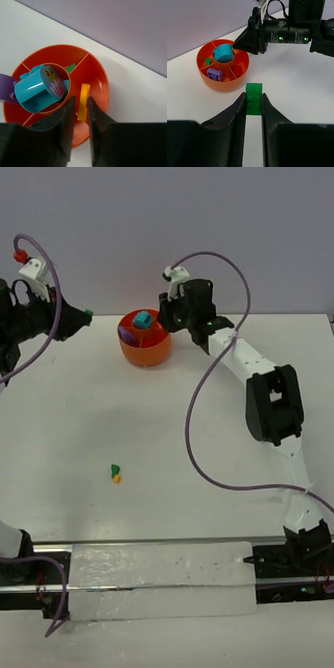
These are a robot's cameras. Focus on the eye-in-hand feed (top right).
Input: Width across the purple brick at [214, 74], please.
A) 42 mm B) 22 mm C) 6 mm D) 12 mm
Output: A
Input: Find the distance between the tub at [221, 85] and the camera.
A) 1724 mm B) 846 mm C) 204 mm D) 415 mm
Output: D
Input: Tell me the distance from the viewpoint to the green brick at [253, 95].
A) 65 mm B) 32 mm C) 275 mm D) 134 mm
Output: D
